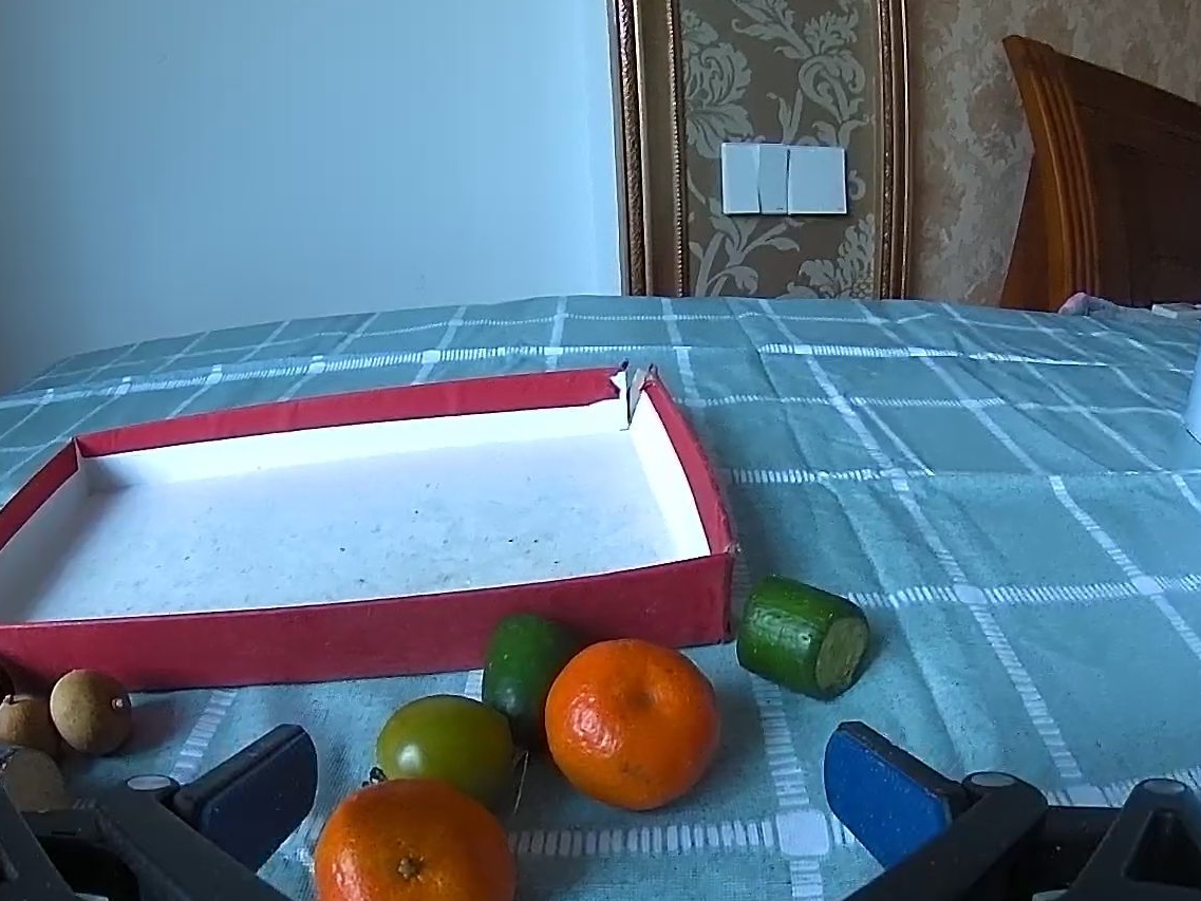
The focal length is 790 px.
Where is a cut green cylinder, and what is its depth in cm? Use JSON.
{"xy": [803, 635], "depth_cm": 22.0}
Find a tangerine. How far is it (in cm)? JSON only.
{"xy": [414, 873], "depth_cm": 14.5}
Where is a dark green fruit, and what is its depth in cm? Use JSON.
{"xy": [525, 661], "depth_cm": 21.4}
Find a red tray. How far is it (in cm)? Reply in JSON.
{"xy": [327, 627], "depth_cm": 23.0}
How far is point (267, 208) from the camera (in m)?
0.818
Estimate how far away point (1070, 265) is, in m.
0.897
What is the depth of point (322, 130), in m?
0.791
